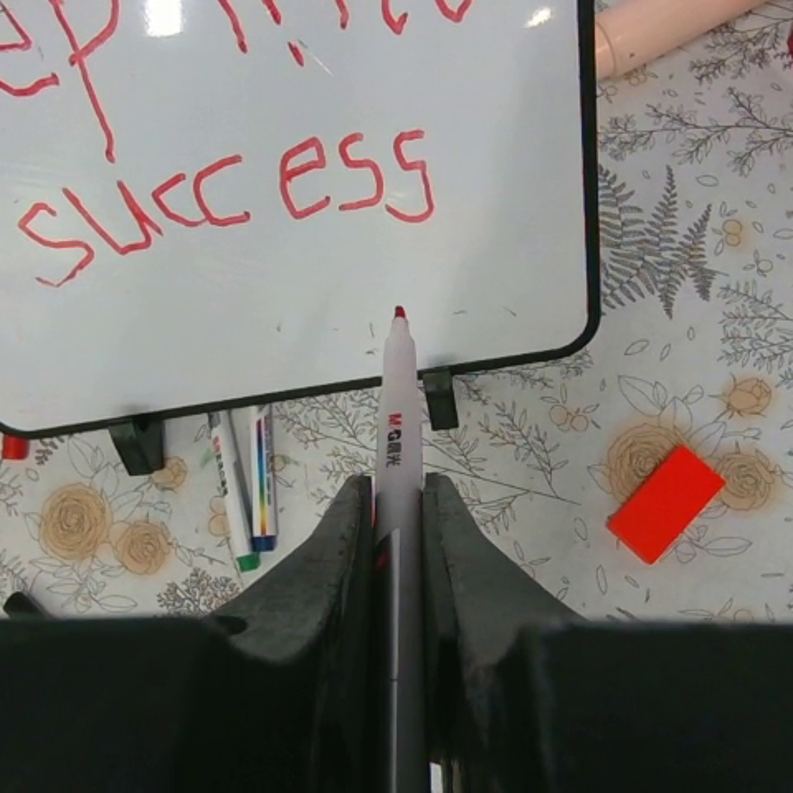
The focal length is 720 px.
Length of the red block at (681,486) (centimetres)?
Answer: 5.0 centimetres
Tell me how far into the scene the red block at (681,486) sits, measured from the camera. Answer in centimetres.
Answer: 31.8 centimetres
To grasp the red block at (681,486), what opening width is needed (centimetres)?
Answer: 2.5 centimetres
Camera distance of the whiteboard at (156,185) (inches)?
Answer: 10.8 inches
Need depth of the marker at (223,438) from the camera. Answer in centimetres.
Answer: 35.4 centimetres
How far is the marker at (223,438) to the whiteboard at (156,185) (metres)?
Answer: 0.129 metres
